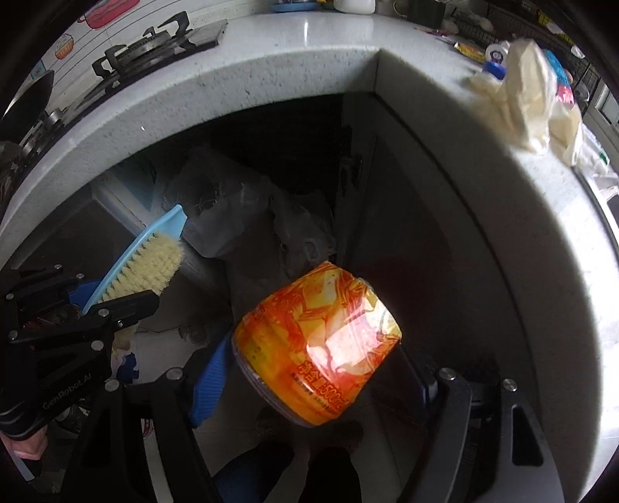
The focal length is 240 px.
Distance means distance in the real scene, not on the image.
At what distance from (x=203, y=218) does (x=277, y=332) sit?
34.3 centimetres

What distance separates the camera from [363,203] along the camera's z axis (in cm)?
31.9

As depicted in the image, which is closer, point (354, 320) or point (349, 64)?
point (354, 320)

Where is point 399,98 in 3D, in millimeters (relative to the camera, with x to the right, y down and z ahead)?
(67, -126, 139)

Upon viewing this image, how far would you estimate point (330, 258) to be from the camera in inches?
24.99

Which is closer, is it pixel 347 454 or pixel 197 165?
pixel 197 165

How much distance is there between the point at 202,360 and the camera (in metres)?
0.08

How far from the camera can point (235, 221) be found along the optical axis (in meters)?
0.40

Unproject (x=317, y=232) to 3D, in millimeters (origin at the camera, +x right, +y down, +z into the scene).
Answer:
(13, -73, 561)

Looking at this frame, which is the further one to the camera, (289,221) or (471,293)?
(289,221)

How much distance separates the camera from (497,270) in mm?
101

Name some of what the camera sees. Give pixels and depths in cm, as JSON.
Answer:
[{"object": "jar", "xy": [317, 348], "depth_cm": 7.5}]

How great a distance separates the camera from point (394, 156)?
0.19m

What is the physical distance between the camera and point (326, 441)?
1.987 feet

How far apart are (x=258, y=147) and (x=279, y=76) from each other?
331 mm

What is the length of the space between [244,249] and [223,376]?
0.47 metres

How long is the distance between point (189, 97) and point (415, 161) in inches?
7.08

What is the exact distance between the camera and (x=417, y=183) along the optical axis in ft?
0.55
